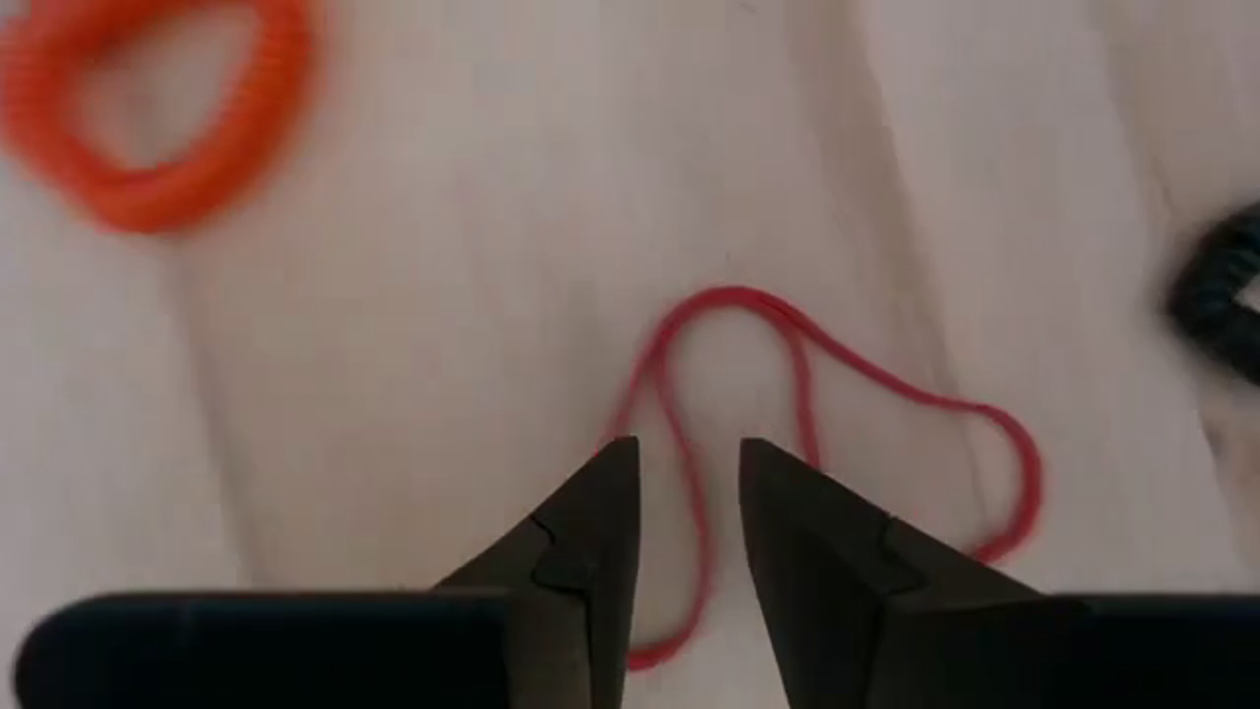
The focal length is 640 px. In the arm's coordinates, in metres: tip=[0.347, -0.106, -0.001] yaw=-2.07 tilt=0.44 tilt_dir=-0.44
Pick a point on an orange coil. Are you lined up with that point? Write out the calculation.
Orange coil: pixel (160, 197)
Going straight down, the gripper lands at: (691, 468)
Error right in the image ≈ -0.095 m
Error up in the image ≈ 0.049 m
Image right, in the arm's axes = (cos(yaw), sin(yaw)) = (cos(-2.07), sin(-2.07)) = (-0.479, -0.878)
Image up, in the arm's axes = (-sin(yaw), cos(yaw)) = (0.878, -0.479)
Move = error right × image right + error up × image up = -0.095 × (-0.479, -0.878) + 0.049 × (0.878, -0.479) = (0.089, 0.060) m
Target = tip + move = (0.347, -0.106) + (0.089, 0.060) = (0.436, -0.046) m
Distance to move = √(0.089² + 0.060²) = 0.107 m
Lined up (within 0.02 m)? 0.107 ≥ 0.02, so no
